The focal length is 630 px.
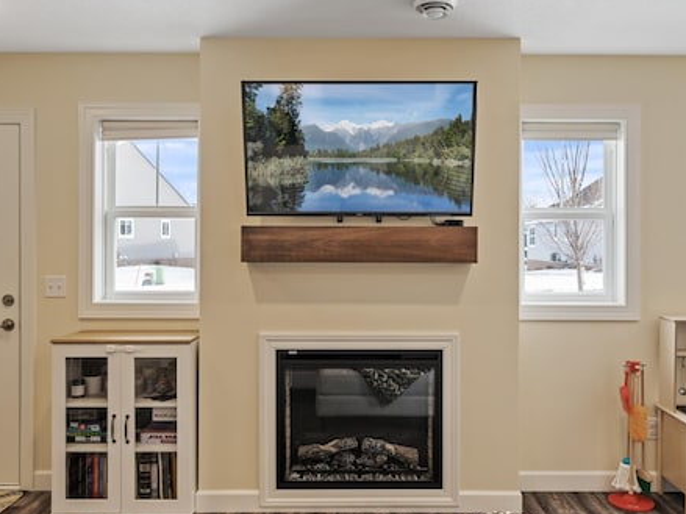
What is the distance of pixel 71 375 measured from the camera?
3.35m

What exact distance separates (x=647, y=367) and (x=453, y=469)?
4.34 ft

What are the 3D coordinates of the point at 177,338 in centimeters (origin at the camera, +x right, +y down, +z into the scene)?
(-87, 43, 337)

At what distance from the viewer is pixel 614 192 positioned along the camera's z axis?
3709 millimetres

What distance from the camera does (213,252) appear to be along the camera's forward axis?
3365 mm

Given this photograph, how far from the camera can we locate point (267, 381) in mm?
3351

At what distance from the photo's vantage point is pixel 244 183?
3.35 metres

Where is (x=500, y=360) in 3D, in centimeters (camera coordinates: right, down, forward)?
(84, 55, 334)

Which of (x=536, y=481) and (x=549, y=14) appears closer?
(x=549, y=14)

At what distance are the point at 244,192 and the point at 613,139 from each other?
7.18ft

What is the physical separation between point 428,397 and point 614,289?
134cm

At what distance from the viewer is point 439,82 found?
10.6 feet

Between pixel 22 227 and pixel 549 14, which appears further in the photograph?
pixel 22 227

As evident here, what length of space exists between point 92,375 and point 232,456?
847 mm

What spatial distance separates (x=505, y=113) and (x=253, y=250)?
59.3 inches

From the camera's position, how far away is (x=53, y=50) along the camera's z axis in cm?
367

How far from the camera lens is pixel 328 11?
9.72 ft

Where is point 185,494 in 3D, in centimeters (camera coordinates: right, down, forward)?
(-82, 124, 332)

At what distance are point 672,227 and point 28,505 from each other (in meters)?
3.96

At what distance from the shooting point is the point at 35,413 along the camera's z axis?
12.3 ft
